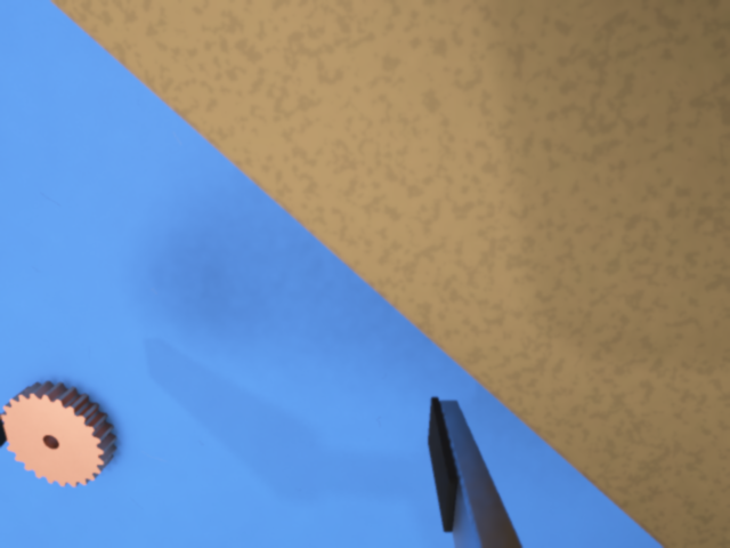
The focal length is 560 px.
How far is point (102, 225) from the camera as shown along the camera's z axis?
0.163 m

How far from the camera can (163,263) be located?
164 millimetres

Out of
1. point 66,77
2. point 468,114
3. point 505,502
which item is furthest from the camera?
point 505,502

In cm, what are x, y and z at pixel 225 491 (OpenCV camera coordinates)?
(-4.9, 7.6, 19.5)

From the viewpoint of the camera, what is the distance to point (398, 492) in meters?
0.181

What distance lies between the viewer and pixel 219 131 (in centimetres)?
4.5

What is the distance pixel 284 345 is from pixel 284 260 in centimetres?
2.7

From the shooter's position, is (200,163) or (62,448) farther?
(62,448)

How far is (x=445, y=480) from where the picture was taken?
0.107m

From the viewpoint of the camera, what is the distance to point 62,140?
0.508 ft

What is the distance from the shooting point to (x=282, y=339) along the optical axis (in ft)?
0.546

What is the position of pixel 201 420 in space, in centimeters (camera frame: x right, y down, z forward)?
(-5.4, 4.8, 18.4)

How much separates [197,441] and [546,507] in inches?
4.50

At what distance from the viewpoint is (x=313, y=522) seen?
0.632ft

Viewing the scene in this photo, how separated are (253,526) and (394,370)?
8.6 cm

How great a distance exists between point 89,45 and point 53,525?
18.2 cm

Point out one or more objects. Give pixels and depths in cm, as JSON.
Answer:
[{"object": "gear", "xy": [58, 433], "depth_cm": 18.8}]

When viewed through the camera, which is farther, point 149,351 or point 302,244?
point 149,351
